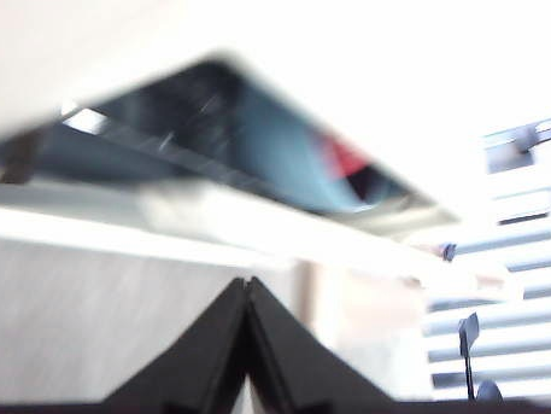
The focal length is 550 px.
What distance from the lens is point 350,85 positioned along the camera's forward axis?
0.559ft

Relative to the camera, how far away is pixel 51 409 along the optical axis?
0.057 metres

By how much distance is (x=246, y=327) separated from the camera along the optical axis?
111mm

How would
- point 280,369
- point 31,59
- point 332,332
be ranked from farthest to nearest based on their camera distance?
point 332,332 → point 31,59 → point 280,369

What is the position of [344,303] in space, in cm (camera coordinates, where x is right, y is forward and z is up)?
(8.2, 67.0, -11.6)

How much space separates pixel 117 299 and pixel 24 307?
68 millimetres

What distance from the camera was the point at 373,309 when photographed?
29.75 inches

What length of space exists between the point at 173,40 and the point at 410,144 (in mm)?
135

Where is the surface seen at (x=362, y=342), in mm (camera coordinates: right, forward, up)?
(108, 699, -168)

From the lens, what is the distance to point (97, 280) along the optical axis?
1.087 ft

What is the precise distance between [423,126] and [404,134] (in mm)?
28

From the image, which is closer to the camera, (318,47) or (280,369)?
(280,369)

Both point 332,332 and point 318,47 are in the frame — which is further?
point 332,332

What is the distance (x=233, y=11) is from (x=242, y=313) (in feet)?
0.211

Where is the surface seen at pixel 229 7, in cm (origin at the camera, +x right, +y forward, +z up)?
(-1.0, 11.6, 4.3)

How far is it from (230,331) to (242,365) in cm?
1.9

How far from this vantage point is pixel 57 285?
1.000 ft

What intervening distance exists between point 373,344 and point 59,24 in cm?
66.4

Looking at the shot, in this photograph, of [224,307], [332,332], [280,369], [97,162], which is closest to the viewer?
[280,369]

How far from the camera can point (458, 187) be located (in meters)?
0.296

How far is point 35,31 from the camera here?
13.4 cm

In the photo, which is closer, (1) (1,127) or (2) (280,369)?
(2) (280,369)

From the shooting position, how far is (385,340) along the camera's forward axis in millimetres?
777
